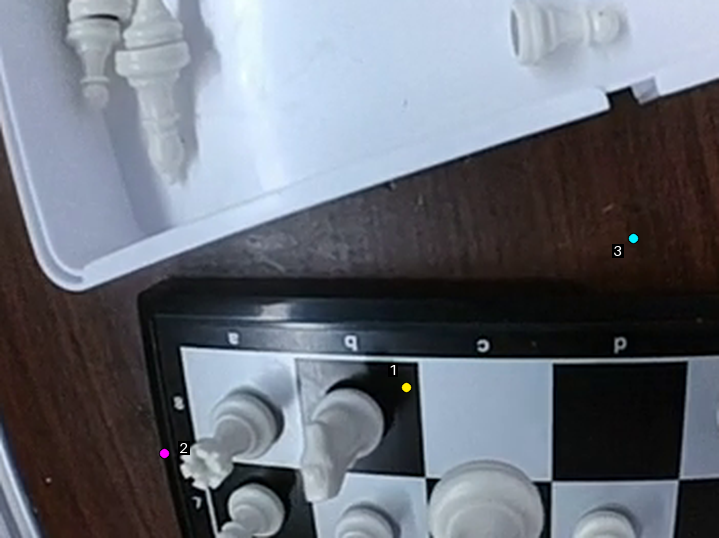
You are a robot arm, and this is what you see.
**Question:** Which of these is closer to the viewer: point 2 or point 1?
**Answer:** point 1

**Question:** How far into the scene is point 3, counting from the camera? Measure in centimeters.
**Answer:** 15.8

